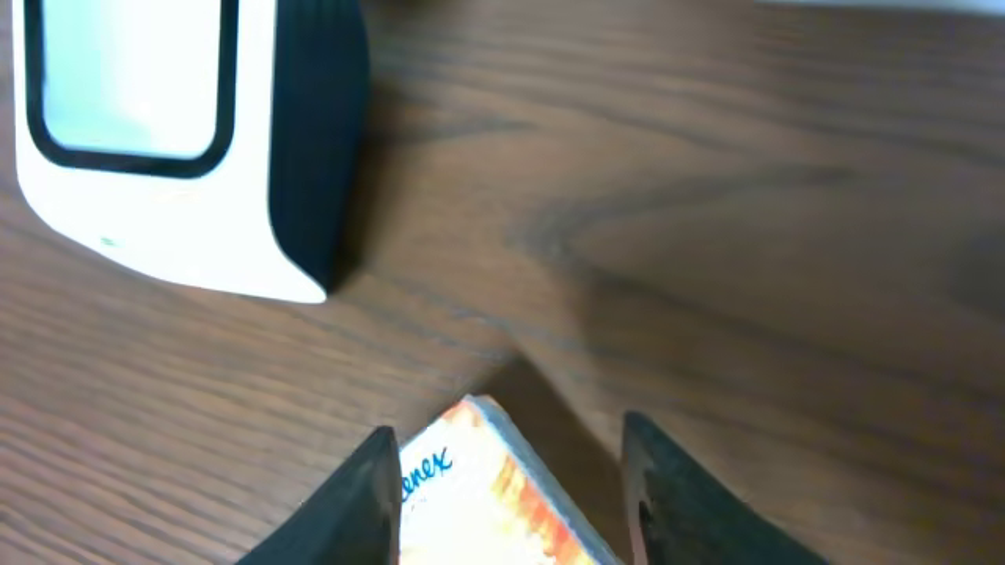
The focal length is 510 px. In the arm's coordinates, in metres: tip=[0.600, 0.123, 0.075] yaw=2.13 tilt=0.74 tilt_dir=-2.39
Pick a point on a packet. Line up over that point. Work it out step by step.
Packet: at (489, 503)
Going straight down, the gripper lands at: (529, 455)
Gap right in the image ≈ -0.010 m
Gap up in the image ≈ -0.012 m
Image right, in the arm's axes = (cos(yaw), sin(yaw)) = (cos(2.13), sin(2.13)) = (-0.531, 0.848)
Image up, in the arm's axes = (-sin(yaw), cos(yaw)) = (-0.848, -0.531)
Move = gap right × image right + gap up × image up = -0.010 × (-0.531, 0.848) + (-0.012) × (-0.848, -0.531) = (0.015, -0.002) m
Goal = tip + move = (0.600, 0.123) + (0.015, -0.002) = (0.615, 0.121) m
Length of the move = √(0.015² + (-0.002)²) = 0.015 m
Already lined up (within 0.02 m)? 0.015 < 0.02, so yes
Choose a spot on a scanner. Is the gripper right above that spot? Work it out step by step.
Scanner: at (173, 142)
Going straight down, the gripper lands at: (529, 455)
Gap right in the image ≈ -0.090 m
Gap up in the image ≈ 0.081 m
Image right, in the arm's axes = (cos(yaw), sin(yaw)) = (cos(2.13), sin(2.13)) = (-0.531, 0.848)
Image up, in the arm's axes = (-sin(yaw), cos(yaw)) = (-0.848, -0.531)
Move = gap right × image right + gap up × image up = -0.090 × (-0.531, 0.848) + 0.081 × (-0.848, -0.531) = (-0.021, -0.119) m
Goal = tip + move = (0.600, 0.123) + (-0.021, -0.119) = (0.579, 0.004) m
Length of the move = √((-0.021)² + (-0.119)²) = 0.121 m
Lined up (within 0.02 m)? 0.121 ≥ 0.02, so no
